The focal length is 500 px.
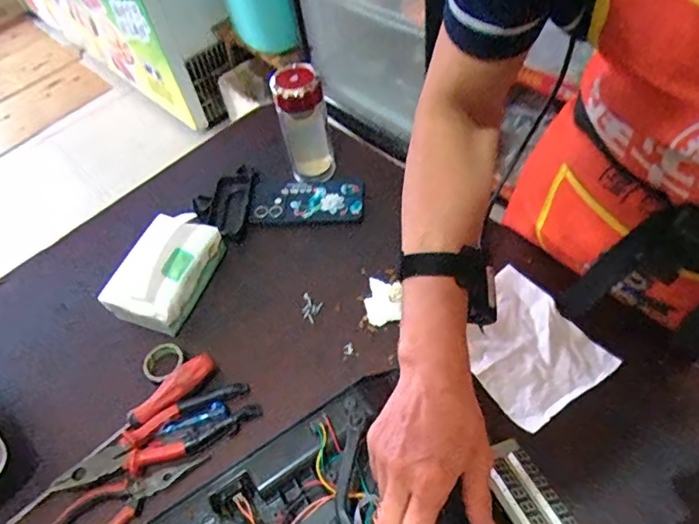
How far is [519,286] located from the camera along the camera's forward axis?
616mm

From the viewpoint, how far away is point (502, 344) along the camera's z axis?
58.0 centimetres

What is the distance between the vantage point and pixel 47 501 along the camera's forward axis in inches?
20.60

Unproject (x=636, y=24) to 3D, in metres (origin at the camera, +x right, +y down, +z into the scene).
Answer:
(0.176, -0.146, 0.308)

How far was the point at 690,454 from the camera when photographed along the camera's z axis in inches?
19.19

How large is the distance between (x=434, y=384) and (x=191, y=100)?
196.6 cm

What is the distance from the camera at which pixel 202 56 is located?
202.4 cm

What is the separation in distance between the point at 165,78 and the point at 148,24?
0.756ft

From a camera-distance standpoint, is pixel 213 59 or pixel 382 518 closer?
pixel 382 518

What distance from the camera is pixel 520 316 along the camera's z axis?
1.954 feet

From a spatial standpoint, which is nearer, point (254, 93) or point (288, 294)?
point (288, 294)

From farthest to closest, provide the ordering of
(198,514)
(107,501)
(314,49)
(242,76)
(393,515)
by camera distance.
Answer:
1. (242,76)
2. (314,49)
3. (107,501)
4. (198,514)
5. (393,515)

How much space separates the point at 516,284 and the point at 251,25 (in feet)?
5.335

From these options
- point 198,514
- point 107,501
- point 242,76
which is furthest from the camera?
point 242,76

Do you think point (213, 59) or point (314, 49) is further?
point (213, 59)

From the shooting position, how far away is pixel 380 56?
1.705 meters

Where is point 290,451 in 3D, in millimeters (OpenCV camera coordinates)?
(-58, 185, 490)

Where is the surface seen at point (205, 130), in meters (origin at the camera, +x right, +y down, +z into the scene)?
(-0.605, -0.553, 2.108)

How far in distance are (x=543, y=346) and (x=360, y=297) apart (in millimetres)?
222

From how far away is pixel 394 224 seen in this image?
69.2cm

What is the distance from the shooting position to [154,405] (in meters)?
0.552

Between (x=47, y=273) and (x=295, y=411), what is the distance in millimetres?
443

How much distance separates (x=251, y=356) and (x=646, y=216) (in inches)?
17.21
